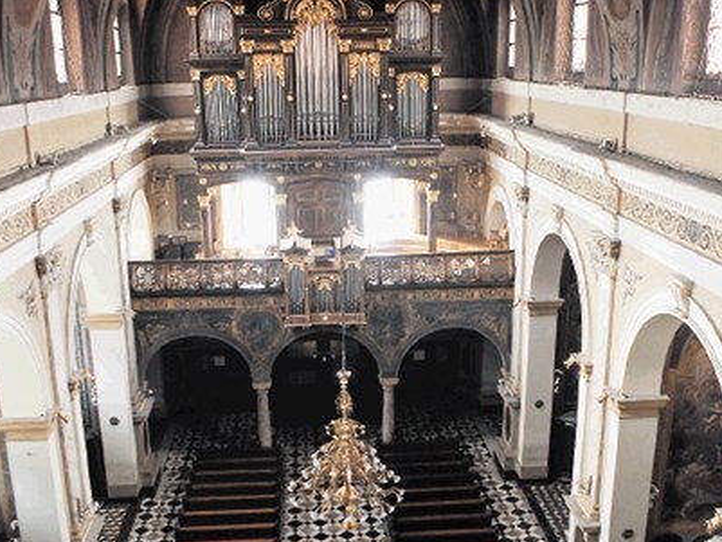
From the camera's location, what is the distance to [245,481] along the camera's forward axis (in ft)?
55.2

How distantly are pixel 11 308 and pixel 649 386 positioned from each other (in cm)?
839

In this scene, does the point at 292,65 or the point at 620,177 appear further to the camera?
the point at 292,65

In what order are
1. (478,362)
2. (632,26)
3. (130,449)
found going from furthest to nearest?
(478,362) → (130,449) → (632,26)

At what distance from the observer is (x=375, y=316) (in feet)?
60.8

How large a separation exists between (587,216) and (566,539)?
5.98 metres

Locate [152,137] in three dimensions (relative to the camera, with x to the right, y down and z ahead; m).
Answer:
(-4.77, -3.04, 20.01)

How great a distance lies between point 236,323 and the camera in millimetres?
18360

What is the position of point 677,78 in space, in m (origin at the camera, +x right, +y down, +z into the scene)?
(3.69, -2.24, 10.31)

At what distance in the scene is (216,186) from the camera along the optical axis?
780 inches

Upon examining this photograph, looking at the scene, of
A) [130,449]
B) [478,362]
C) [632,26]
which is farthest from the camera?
[478,362]

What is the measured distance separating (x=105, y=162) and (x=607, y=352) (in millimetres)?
8790

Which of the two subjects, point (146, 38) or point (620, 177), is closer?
point (620, 177)

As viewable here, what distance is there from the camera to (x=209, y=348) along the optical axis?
21564mm

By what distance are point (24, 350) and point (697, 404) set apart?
371 inches

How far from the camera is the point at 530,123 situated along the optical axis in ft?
53.4

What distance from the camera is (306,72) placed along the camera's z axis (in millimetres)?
18636

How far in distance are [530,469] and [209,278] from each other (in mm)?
7656

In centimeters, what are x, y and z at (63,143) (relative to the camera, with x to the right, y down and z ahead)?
(-443, -191, 1308)

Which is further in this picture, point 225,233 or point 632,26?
point 225,233

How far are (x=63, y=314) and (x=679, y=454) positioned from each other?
30.5 ft

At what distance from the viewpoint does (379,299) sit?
18432 mm

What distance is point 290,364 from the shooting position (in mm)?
21962
